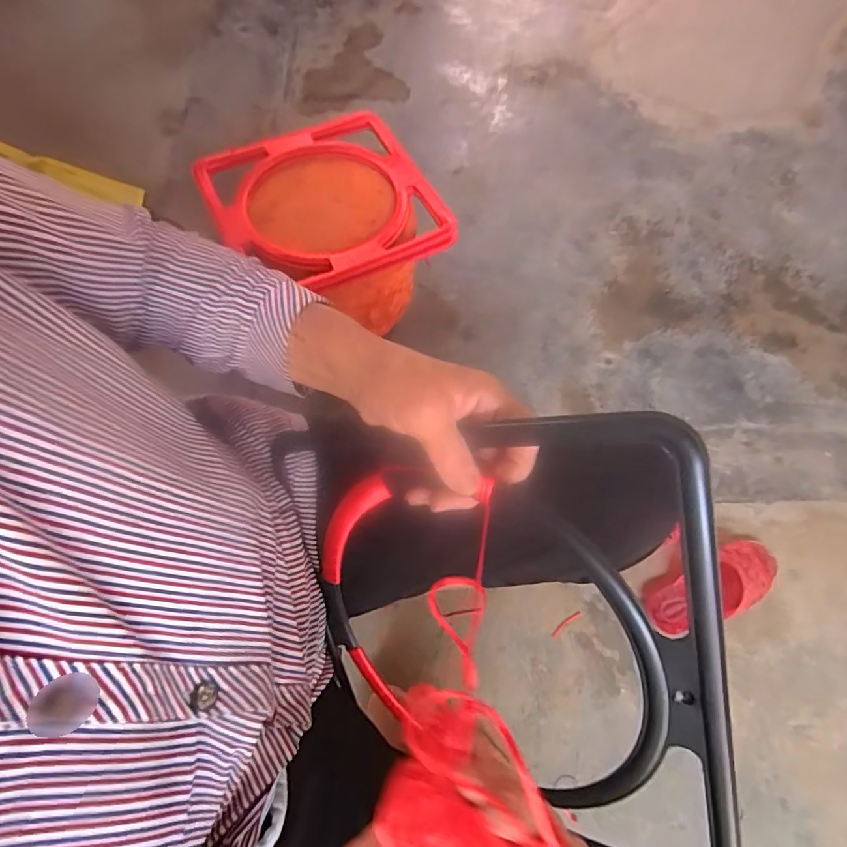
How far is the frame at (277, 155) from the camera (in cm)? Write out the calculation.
Opposite edges: (220, 236), (422, 173)
True size ~ 33.6 cm
Apparent size = sqrt((422 - 220)**2 + (236 - 173)**2) = 212 px
Focal length ~ 490 px
Depth = focal length * true size / apparent size = 490 * 33.6 / 212 = 77.7 cm
